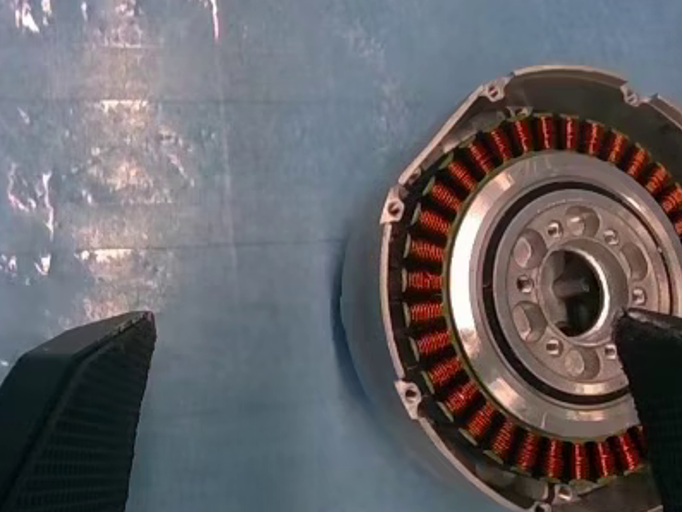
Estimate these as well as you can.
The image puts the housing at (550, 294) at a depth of 5.9 in.
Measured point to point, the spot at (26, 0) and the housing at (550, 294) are 5.2 in apart.
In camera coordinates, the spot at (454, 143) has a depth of 5.9 in.
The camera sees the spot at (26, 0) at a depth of 5.8 in.
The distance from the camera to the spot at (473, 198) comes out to 5.7 in.
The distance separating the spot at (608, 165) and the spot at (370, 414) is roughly 3.1 in.
